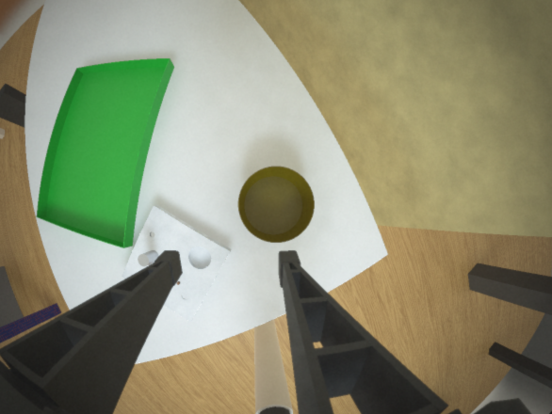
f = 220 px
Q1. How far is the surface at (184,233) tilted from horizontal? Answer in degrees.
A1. 0

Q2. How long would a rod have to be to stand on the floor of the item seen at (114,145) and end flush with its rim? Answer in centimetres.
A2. 3

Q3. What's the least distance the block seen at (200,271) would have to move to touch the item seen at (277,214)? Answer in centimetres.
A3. 5

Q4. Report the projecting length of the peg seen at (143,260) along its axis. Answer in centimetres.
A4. 4

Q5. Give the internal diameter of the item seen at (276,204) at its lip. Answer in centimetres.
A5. 12

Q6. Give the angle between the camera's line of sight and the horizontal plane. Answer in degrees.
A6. 84

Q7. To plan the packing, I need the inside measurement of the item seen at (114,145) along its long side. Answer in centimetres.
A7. 39

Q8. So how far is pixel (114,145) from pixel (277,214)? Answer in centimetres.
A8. 37

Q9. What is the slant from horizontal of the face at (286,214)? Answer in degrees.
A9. 0

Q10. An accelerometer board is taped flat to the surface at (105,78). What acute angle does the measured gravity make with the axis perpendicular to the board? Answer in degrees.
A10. 0

